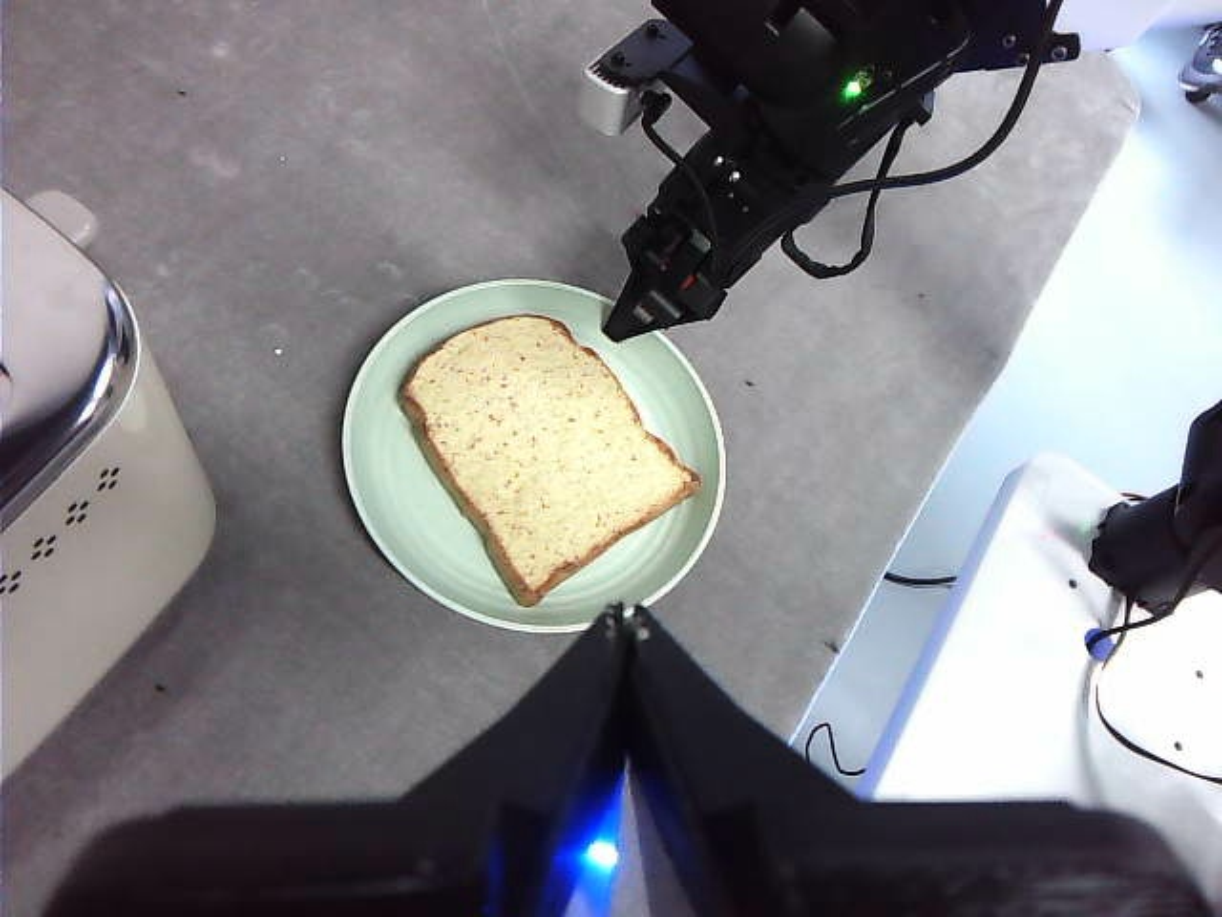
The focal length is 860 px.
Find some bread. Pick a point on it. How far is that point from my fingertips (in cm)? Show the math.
Where the fingertips would meet: at (624, 635), depth ≈ 13.3 cm
Bread: at (531, 434), depth ≈ 46.0 cm
Ahead = object depth − fingertip depth = 46.0 − 13.3 = 32.7 cm
Right of the fingertips ≈ -5.0 cm
Down from the fingertips ≈ -4.0 cm
Straight-line distance = √(ahead² + right² + down²) = √(32.7² + (-5.0)² + (-4.0)²) = 33.3 cm
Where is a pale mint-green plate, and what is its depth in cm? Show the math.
Position in the image: (417, 526)
Edges: (370, 352), (694, 561)
Size in the image = √((694 − 370)² + (561 − 352)²) = 386 px
True size ≈ 20.4 cm
Depth = focal length × true size / size in the image = 860 × 20.4 / 386 = 45.5 cm
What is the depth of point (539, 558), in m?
0.43
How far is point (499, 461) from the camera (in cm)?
44.9
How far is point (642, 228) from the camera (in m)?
0.42
